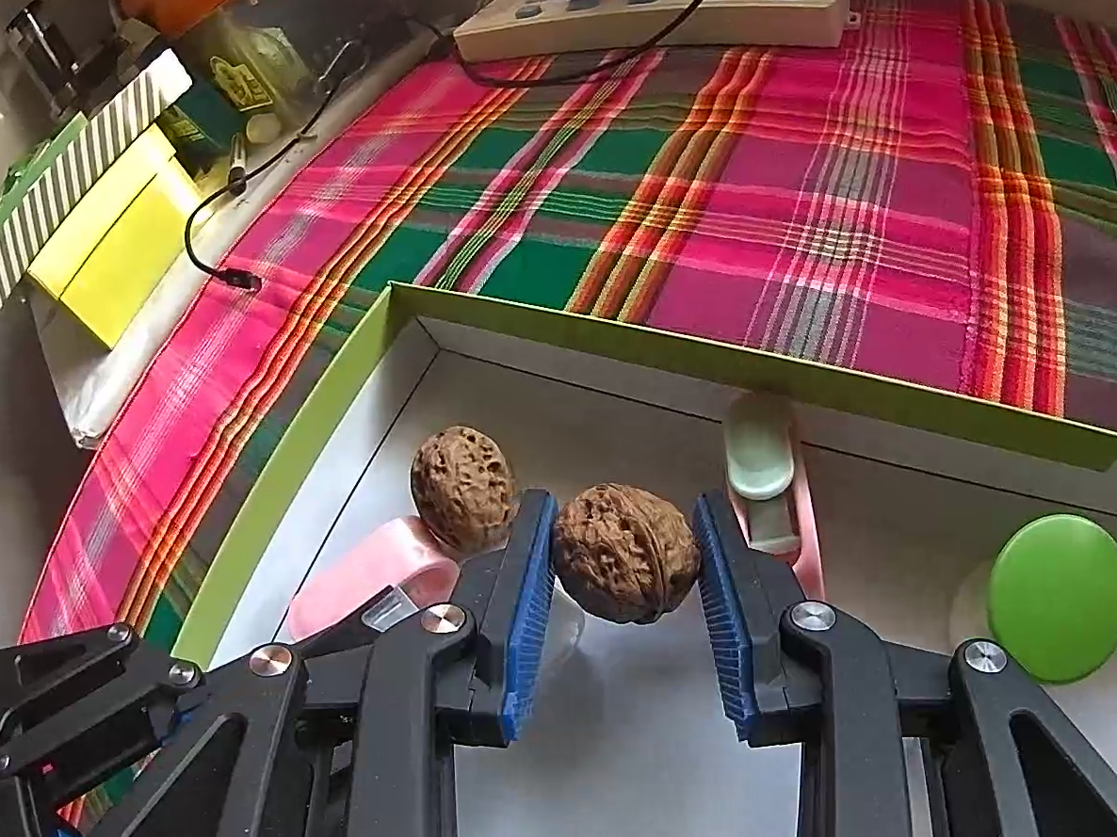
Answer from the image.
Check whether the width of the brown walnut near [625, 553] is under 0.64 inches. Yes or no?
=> no
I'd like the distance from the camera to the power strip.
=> 9.8 inches
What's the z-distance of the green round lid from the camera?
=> 3.1 inches
